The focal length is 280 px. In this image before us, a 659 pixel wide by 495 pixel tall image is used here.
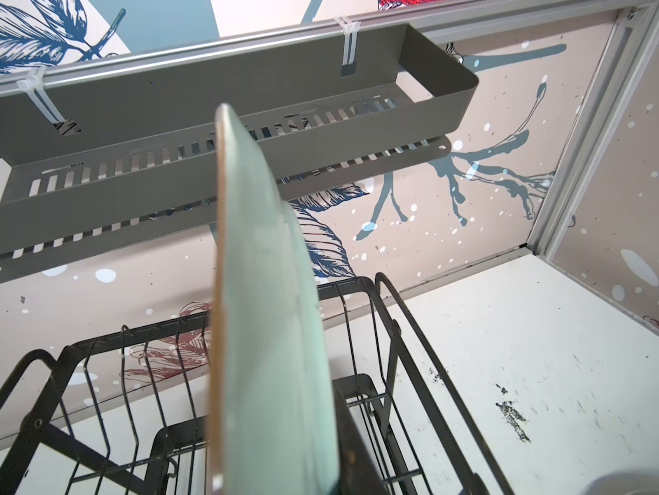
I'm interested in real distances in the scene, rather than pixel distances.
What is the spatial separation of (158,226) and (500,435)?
0.46m

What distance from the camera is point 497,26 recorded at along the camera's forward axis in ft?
1.09

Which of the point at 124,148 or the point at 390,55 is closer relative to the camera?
the point at 124,148

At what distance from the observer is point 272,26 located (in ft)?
0.96

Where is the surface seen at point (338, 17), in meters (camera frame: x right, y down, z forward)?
(0.008, -0.216, 0.278)

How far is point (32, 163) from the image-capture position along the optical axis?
230 mm

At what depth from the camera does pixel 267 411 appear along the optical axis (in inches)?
2.47

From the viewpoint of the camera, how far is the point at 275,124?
0.934ft

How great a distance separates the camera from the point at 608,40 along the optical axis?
1.496 feet

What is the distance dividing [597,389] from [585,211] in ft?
1.04

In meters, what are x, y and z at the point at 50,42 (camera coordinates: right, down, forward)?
(-0.259, -0.178, 0.229)

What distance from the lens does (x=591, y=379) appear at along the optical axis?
17.10 inches

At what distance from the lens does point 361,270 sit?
54.2 centimetres

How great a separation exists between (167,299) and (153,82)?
29.8 centimetres

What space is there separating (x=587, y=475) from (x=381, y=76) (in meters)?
0.48

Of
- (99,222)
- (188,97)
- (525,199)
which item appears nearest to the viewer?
(99,222)

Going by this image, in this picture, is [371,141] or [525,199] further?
[525,199]

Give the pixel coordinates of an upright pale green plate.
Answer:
(272, 300)
